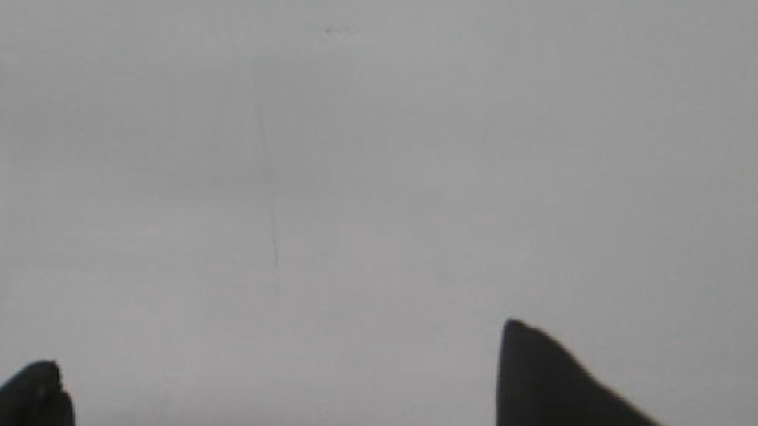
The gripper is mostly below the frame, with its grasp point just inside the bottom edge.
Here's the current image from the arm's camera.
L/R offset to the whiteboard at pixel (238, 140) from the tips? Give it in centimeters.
1.9 cm to the left

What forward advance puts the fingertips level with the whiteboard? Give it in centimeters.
19.2 cm

